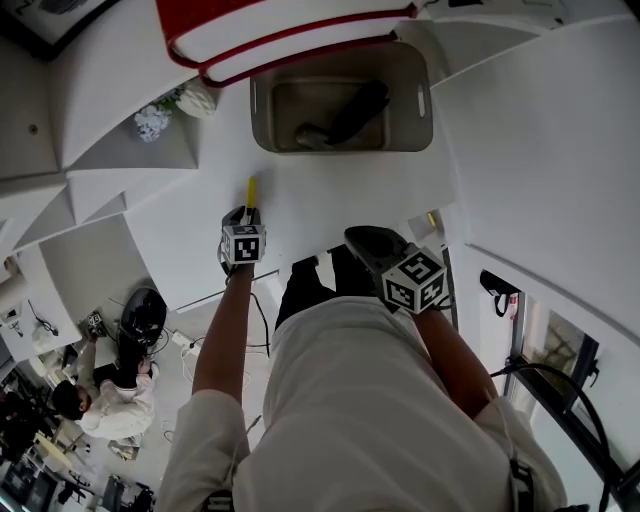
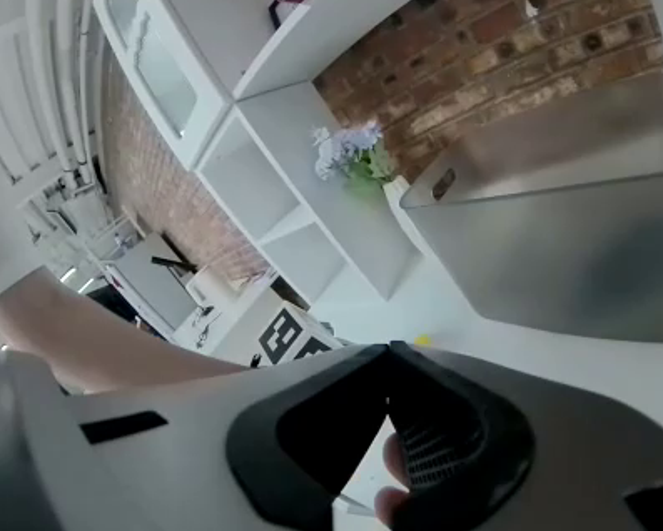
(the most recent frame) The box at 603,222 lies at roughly 0.114 m from the camera.
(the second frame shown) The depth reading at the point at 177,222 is 1.900 m.
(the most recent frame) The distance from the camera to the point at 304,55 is 0.355 m.
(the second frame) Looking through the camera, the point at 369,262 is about 0.545 m away.
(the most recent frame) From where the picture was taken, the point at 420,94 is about 0.463 m away.
